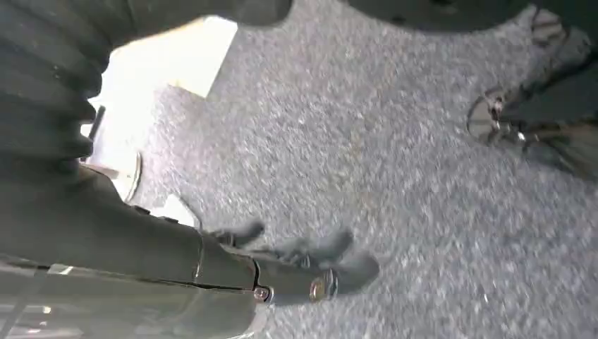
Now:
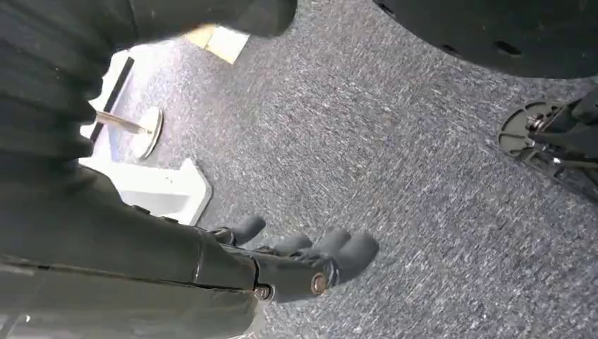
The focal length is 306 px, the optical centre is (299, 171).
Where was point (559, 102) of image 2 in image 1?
[513, 86]
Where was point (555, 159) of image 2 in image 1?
[519, 135]
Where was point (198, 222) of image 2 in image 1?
hidden
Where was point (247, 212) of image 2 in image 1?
hidden
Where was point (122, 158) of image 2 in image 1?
hidden
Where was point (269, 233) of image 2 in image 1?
hidden
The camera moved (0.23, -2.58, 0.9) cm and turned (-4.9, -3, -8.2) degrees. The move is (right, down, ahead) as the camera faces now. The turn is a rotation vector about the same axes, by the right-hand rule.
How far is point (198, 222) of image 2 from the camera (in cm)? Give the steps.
Match in image 1: hidden, so can't triangulate
Depth: about 108.2 cm
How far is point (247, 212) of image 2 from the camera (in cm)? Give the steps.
Match in image 1: hidden, so can't triangulate
Depth: about 91.7 cm
